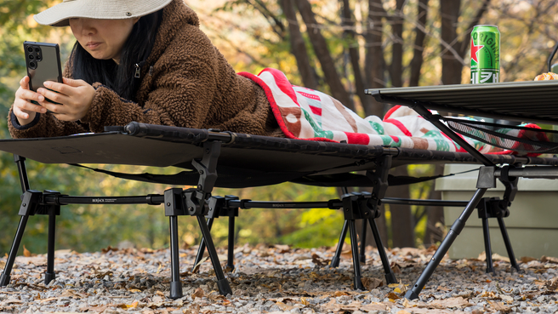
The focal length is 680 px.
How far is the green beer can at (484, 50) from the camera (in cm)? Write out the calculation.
Opposite edges: (485, 25), (484, 82)
Actual size ≈ 18.5 cm
Apparent size = √((485 - 484)² + (82 - 25)²) = 57 px
Depth = focal length · actual size / apparent size = 680 · 18.5 / 57 = 220.7 cm
